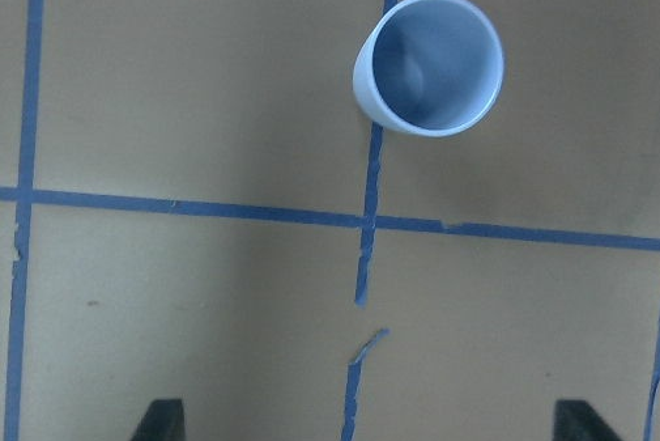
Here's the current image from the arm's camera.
State the lateral offset of the cup at pixel (428, 67) with respect to the gripper tips. -> 0.064 m right
Tool frame: the cup at pixel (428, 67)'s up/down offset from the tool axis? -> 0.118 m up
What's the approach-axis offset to the cup at pixel (428, 67) from the fingertips? -> 0.285 m
